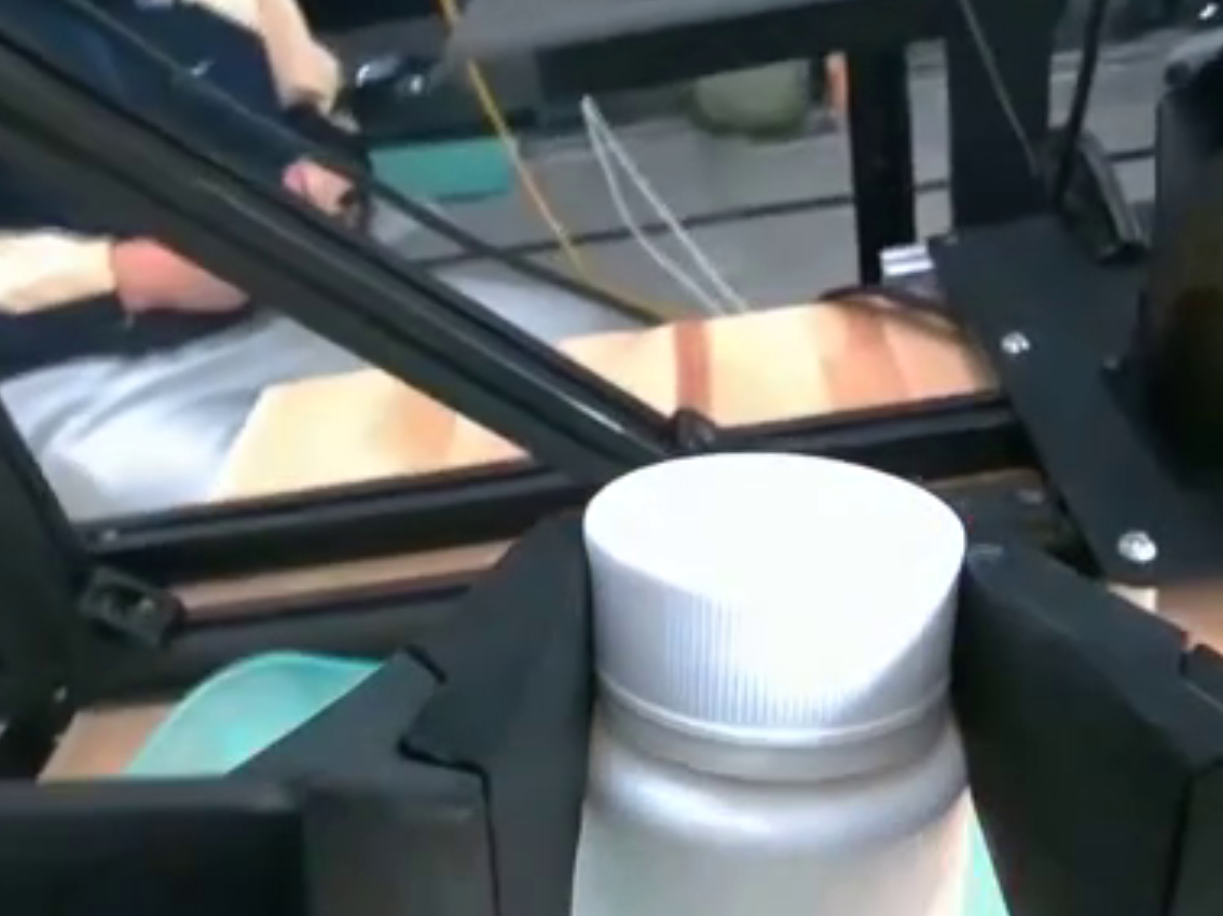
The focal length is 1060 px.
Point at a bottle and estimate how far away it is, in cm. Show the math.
Position in the image: (774, 804)
Endpoints: (600, 703), (946, 703)
Span in the image = 946 - 600 = 346 px
Physical span ≈ 2.9 cm
Distance from the camera = focal length · physical span / span in the image = 1060 · 2.9 / 346 = 8.9 cm
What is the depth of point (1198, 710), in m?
0.065
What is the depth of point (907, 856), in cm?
8.5
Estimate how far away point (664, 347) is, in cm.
45.9
